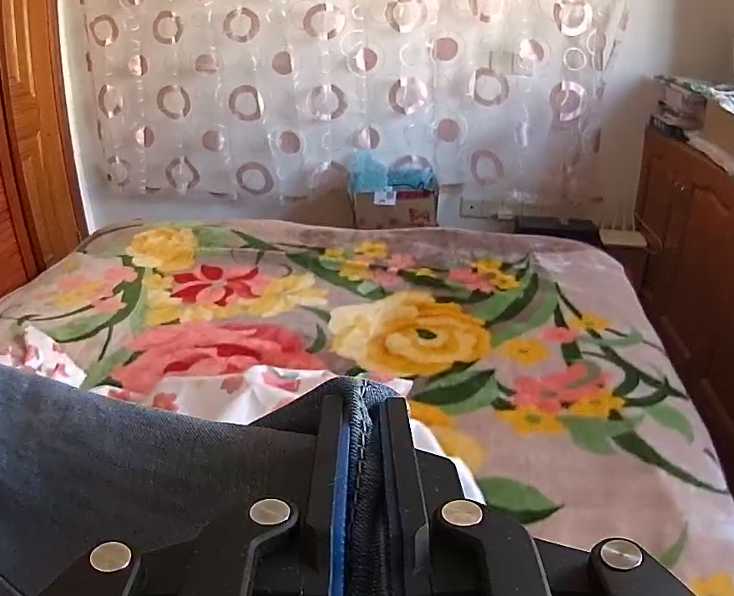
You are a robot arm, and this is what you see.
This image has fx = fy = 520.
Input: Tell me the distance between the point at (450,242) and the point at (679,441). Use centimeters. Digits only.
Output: 79.3
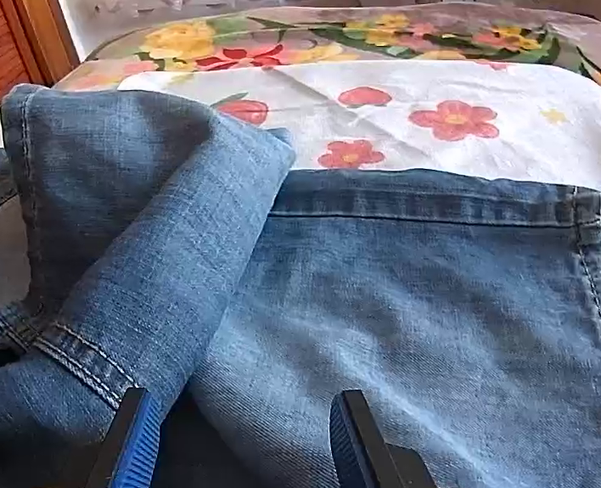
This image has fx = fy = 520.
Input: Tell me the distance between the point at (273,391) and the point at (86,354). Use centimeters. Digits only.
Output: 5.8
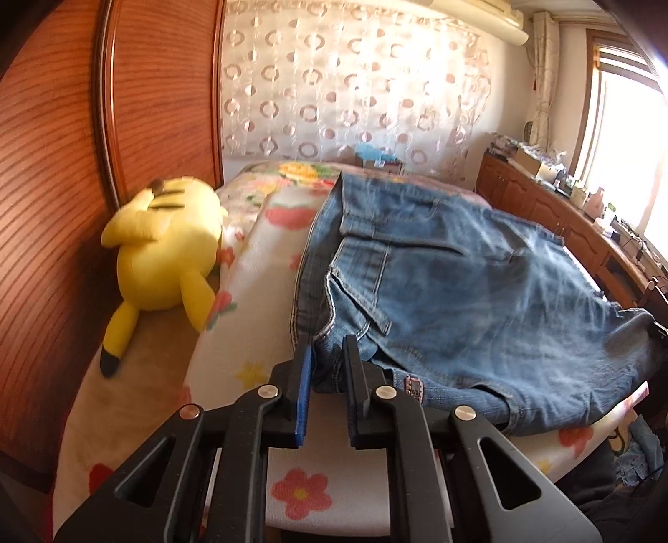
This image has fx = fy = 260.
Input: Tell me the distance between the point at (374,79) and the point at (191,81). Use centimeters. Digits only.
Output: 145.3
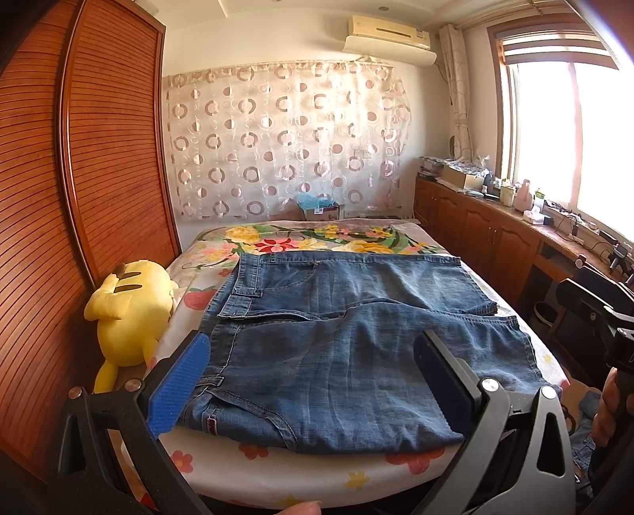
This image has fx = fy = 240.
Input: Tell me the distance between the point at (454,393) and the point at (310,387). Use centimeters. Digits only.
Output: 22.0
